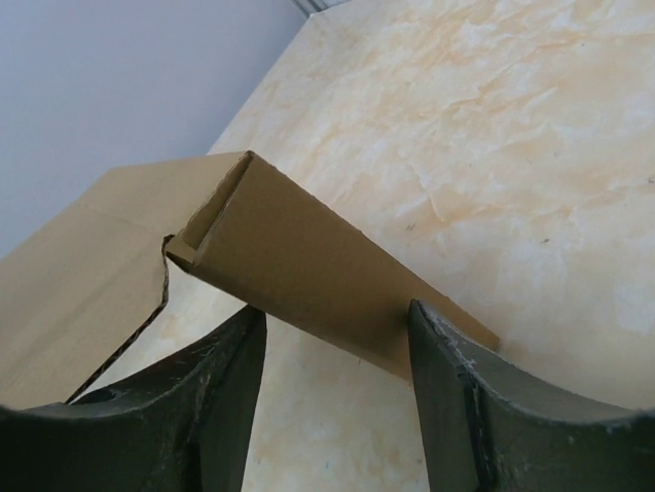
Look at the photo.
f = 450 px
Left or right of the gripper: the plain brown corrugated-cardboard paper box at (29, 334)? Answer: Easy: left.
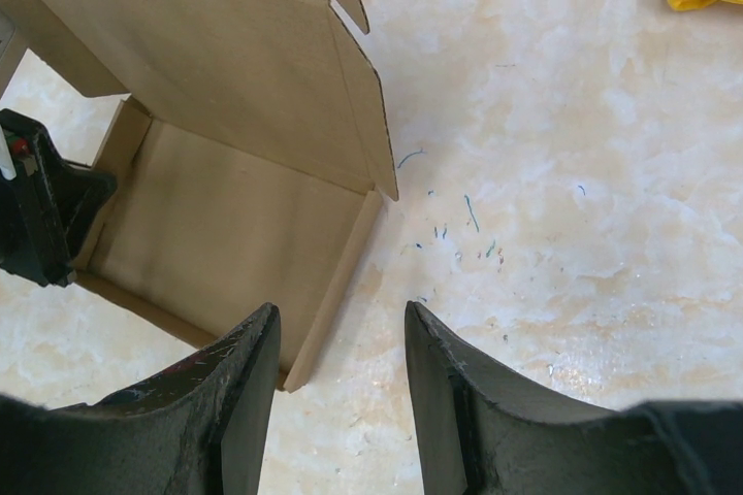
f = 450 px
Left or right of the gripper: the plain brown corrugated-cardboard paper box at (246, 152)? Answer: Easy: left.
